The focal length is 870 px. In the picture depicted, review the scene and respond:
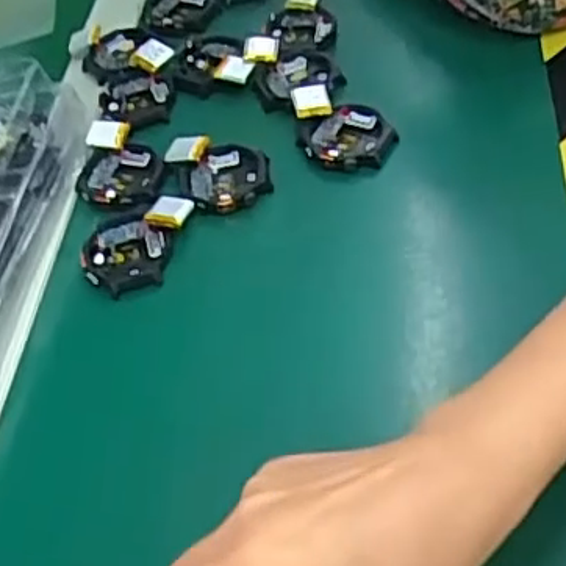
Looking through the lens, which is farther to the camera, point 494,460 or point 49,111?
point 49,111

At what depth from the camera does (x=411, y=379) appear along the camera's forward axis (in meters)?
0.413

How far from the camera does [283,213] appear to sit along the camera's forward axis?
1.617ft

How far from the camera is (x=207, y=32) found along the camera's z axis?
23.37 inches

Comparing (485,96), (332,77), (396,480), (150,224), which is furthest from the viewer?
(485,96)

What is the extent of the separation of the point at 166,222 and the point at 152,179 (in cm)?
4.4

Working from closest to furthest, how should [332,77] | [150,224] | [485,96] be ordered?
[150,224] → [332,77] → [485,96]

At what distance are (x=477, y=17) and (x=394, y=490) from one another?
37.9 cm

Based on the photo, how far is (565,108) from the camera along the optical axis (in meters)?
0.573

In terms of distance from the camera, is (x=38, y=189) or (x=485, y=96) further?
(x=485, y=96)

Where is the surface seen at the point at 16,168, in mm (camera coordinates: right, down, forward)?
(-149, -64, 485)

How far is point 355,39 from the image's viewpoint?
57.9cm

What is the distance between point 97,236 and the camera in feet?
1.576

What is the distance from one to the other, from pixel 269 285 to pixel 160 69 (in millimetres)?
188

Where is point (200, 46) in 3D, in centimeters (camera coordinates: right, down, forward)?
(-5.5, -16.0, 58.2)

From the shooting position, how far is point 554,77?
54.9cm

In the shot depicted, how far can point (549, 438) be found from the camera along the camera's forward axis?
0.305 m

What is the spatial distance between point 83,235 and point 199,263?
7.4 centimetres

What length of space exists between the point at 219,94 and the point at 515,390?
0.310 metres

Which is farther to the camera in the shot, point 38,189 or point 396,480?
point 38,189

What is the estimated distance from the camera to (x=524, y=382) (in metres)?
0.324

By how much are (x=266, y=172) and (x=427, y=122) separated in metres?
0.170

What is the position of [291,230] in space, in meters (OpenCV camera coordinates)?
(0.005, -0.029, 0.484)
